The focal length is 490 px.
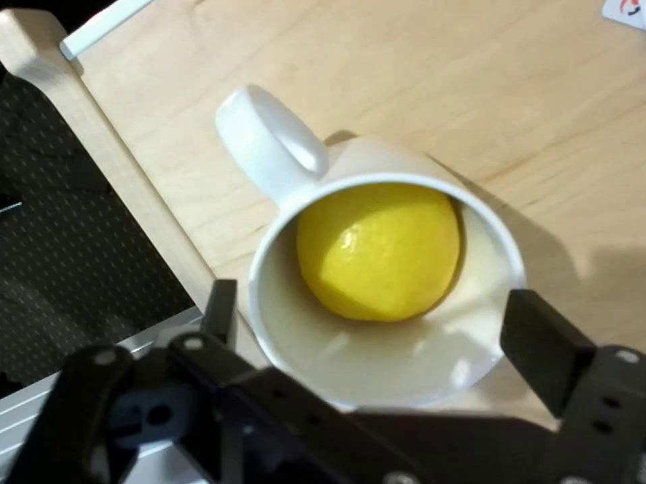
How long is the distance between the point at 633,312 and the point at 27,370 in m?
1.337

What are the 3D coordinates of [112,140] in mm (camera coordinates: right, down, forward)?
(-110, -53, 251)

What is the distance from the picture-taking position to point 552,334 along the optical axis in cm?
13.7

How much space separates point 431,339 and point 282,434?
0.443 ft

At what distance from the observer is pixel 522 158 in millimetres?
253

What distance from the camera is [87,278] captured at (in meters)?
1.093

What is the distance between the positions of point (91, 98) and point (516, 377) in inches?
11.18

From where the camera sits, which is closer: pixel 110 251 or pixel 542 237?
pixel 542 237

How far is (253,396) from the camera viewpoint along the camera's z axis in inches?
3.49

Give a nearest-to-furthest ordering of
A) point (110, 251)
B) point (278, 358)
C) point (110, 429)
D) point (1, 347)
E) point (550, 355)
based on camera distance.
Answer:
1. point (110, 429)
2. point (550, 355)
3. point (278, 358)
4. point (110, 251)
5. point (1, 347)

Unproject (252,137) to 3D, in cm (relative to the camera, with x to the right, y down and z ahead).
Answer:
(-2.3, -3.4, 16.1)

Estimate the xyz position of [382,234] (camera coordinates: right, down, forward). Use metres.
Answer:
(0.023, -0.003, 0.192)

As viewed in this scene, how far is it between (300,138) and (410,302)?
3.19 inches

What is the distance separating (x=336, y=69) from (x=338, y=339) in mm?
128

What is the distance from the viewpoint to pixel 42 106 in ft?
3.048

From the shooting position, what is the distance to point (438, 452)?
88mm

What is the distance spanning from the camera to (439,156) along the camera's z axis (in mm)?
253

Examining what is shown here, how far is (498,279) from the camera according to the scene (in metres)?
0.186

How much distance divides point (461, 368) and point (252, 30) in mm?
176

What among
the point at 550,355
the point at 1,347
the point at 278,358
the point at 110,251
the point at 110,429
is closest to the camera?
the point at 110,429

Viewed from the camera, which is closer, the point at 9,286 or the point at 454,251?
the point at 454,251

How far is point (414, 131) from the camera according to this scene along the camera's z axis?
249 mm

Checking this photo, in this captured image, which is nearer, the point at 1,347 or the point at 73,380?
the point at 73,380
